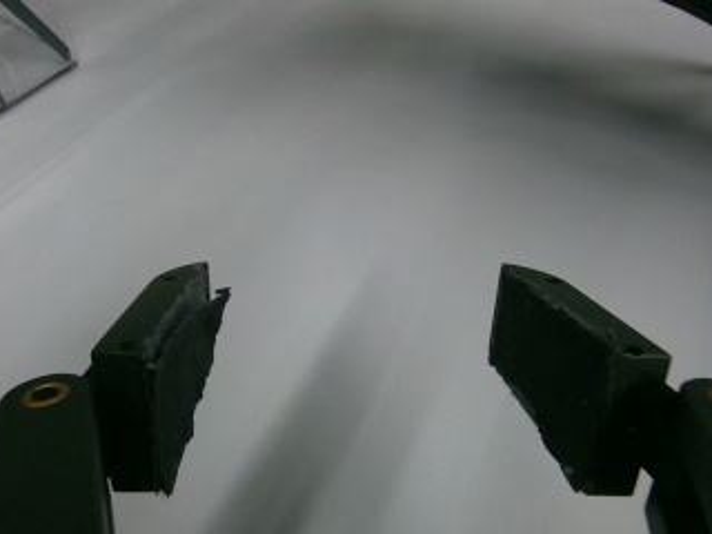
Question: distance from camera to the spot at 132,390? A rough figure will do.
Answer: The depth of the spot at 132,390 is 6 centimetres.

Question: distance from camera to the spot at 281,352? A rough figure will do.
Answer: The depth of the spot at 281,352 is 16 centimetres.

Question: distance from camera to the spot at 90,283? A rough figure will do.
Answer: The depth of the spot at 90,283 is 16 centimetres.

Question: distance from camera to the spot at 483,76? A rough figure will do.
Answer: The depth of the spot at 483,76 is 27 centimetres.

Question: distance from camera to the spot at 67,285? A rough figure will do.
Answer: The depth of the spot at 67,285 is 15 centimetres.

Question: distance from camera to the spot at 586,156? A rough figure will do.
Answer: The depth of the spot at 586,156 is 25 centimetres.

